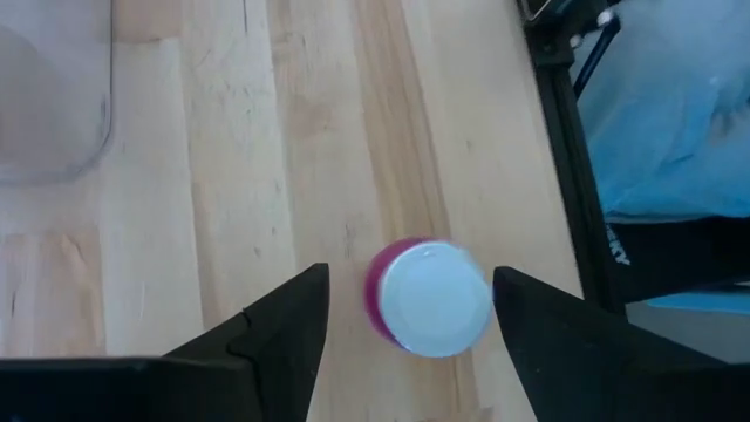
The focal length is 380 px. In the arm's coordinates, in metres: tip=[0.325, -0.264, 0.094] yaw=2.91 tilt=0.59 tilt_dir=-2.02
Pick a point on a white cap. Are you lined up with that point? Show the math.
White cap: at (436, 299)
Going straight down, the gripper lands at: (413, 280)
Gap right in the picture ~ 0.001 m
Gap up in the picture ~ -0.005 m
Picture right, in the arm's axes = (cos(yaw), sin(yaw)) = (cos(2.91), sin(2.91)) = (-0.973, 0.230)
Picture up, in the arm's axes = (-sin(yaw), cos(yaw)) = (-0.230, -0.973)
Move = gap right * picture right + gap up * picture up = 0.001 * (-0.973, 0.230) + (-0.005) * (-0.230, -0.973) = (0.000, 0.005) m
New position = tip + move = (0.325, -0.264) + (0.000, 0.005) = (0.325, -0.259) m
Distance to move = sqrt(0.000**2 + 0.005**2) = 0.005 m
Lined up (within 0.02 m)? 0.005 < 0.02, so yes
